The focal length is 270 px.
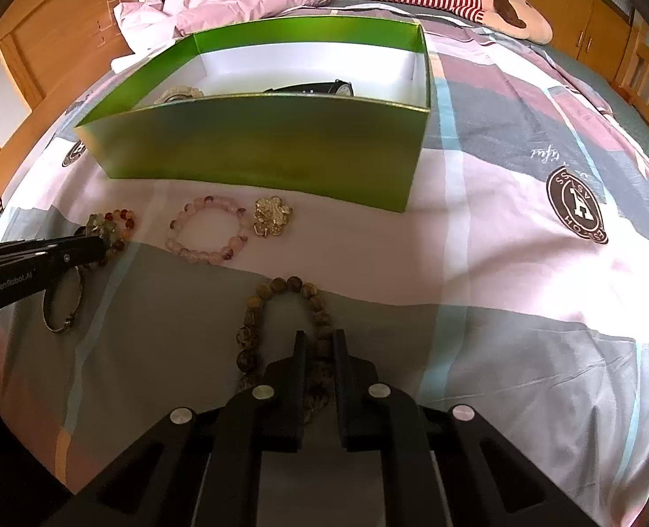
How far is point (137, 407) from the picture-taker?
0.111 m

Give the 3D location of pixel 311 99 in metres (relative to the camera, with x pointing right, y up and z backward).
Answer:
(-0.006, 0.072, -0.105)

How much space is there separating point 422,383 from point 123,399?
0.541 ft

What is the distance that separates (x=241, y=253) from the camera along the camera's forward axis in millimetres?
152

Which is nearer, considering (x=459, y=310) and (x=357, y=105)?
(x=357, y=105)

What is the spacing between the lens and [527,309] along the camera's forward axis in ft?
0.403

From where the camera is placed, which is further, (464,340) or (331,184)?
(331,184)

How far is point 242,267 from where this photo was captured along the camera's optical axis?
0.148 meters

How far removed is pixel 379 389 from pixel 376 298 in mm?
63

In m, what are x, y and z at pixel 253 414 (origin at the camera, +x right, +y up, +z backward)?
(-0.019, -0.041, -0.065)

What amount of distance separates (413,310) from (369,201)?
2.67 inches

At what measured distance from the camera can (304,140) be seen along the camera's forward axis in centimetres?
12.9

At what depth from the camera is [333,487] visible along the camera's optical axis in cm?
9.3

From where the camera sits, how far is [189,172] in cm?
17.3

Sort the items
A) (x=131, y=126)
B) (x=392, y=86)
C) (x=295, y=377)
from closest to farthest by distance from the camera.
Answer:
(x=295, y=377)
(x=131, y=126)
(x=392, y=86)

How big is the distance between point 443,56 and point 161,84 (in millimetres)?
388

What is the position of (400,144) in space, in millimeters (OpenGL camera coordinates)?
(35, 55, -115)

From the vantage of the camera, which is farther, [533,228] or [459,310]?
[533,228]

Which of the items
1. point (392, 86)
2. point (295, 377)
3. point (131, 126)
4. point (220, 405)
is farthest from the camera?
point (392, 86)

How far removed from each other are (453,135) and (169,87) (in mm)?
307

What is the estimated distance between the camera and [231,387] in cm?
11.8

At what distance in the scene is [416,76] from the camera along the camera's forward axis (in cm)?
19.3

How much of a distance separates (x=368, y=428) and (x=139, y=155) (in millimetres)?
222
